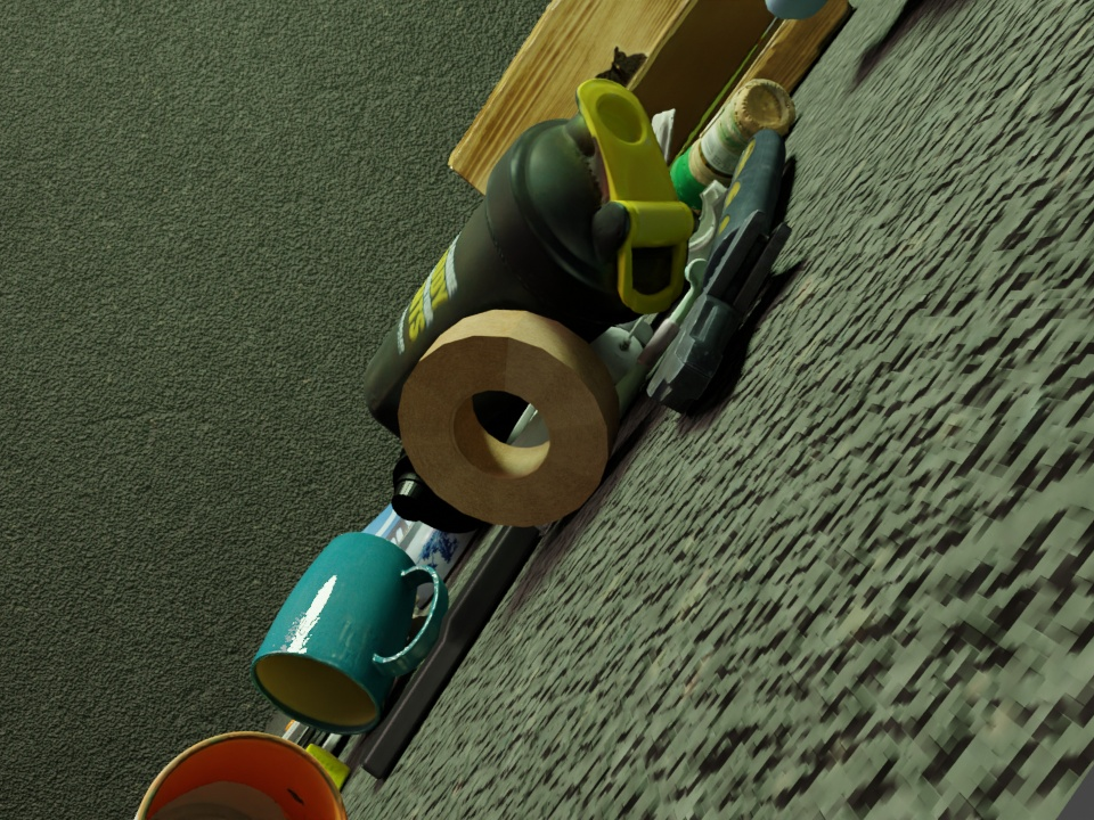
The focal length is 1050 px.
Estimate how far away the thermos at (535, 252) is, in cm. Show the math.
Opposite edges: (364, 379), (692, 227)
Actual size parallel to the image plane: about 17.8 cm
Size in pixels = sqrt((692 - 364)^2 + (379 - 227)^2) = 362 px
Depth = focal length * actual size / size in pixels = 1050 * 17.8 / 362 = 51.6 cm
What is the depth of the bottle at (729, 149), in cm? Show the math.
Opposite edges: (674, 187), (786, 91)
Actual size parallel to the image plane: about 9.4 cm
Size in pixels = sqrt((786 - 674)^2 + (187 - 91)^2) = 148 px
Depth = focal length * actual size / size in pixels = 1050 * 9.4 / 148 = 66.7 cm
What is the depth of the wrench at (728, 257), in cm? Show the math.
Opposite edges: (784, 142), (673, 410)
Actual size parallel to the image plane: about 12.4 cm
Size in pixels = sqrt((784 - 673)^2 + (410 - 142)^2) = 290 px
Depth = focal length * actual size / size in pixels = 1050 * 12.4 / 290 = 44.9 cm
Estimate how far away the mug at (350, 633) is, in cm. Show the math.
Opposite edges: (402, 549), (290, 717)
Actual size parallel to the image plane: about 12.5 cm
Size in pixels = sqrt((402 - 290)^2 + (717 - 549)^2) = 202 px
Depth = focal length * actual size / size in pixels = 1050 * 12.5 / 202 = 65.0 cm
